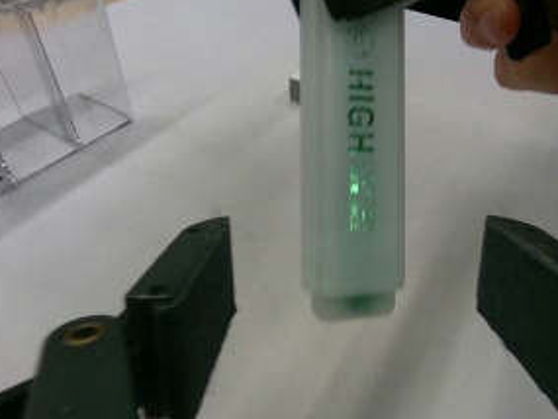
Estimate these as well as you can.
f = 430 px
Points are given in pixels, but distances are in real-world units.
The distance of the spot at pixel column 75, row 161 from the spot at pixel column 529, row 192 is about 27.2 cm.
The depth of the spot at pixel column 24, row 8 is 21.1 cm.
Measured point to point, the spot at pixel column 26, row 98 and the spot at pixel column 386, row 100 are 20.3 cm apart.
